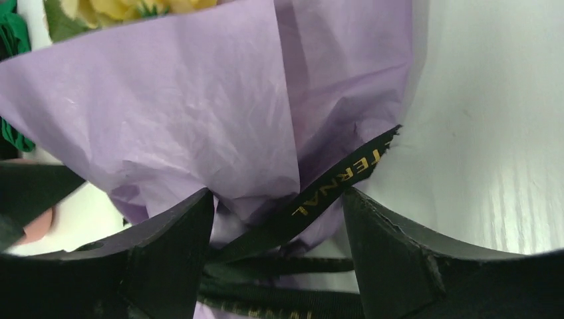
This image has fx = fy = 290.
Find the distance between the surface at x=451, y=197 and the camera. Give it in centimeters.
14 centimeters

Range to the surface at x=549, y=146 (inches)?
5 inches

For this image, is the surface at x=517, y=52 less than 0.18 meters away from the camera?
yes

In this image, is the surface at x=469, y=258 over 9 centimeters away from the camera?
no

